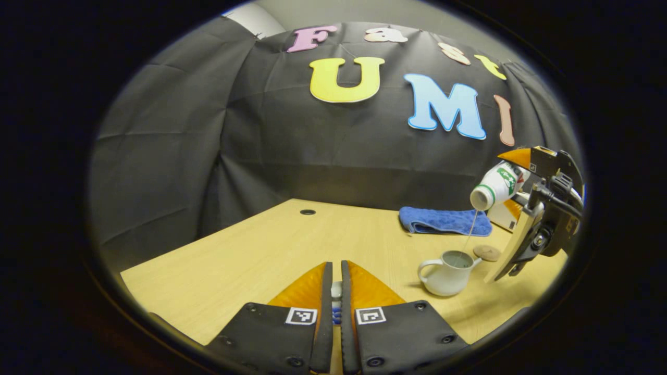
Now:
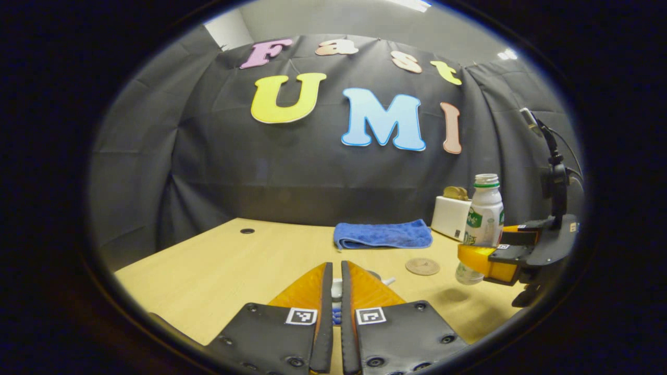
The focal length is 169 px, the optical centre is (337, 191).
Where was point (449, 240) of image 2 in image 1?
[503, 231]
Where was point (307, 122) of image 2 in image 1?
[370, 103]
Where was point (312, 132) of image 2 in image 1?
[376, 113]
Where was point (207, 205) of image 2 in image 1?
[260, 185]
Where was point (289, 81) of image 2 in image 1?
[347, 64]
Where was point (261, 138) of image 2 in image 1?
[322, 118]
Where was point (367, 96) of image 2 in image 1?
[428, 82]
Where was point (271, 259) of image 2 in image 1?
[342, 241]
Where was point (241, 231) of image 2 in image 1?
[300, 212]
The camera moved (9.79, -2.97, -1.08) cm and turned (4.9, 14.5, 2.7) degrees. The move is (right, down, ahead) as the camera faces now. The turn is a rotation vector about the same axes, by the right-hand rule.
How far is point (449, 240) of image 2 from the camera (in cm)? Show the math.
Same point in image 1: (503, 231)
Lens distortion: too large to triangulate
Depth: about 53.5 cm
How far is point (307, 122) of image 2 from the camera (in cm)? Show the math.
Same point in image 1: (370, 103)
Lens distortion: too large to triangulate
Depth: about 67.9 cm
